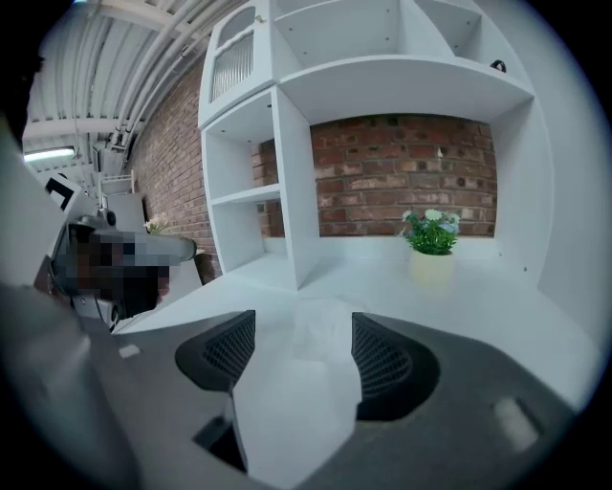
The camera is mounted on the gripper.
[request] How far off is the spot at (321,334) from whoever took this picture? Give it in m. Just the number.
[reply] 0.220
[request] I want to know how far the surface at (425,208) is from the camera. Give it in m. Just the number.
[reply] 0.439
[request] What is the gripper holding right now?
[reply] Nothing, it's empty
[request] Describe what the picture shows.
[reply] An open gripper with black ridged fingers points at a white desk with shelves, where a potted plant sits in front of a brick wall.
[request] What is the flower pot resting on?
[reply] The white desk surface
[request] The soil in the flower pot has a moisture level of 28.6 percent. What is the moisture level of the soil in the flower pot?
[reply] The soil's moisture level is 28.6 percent.
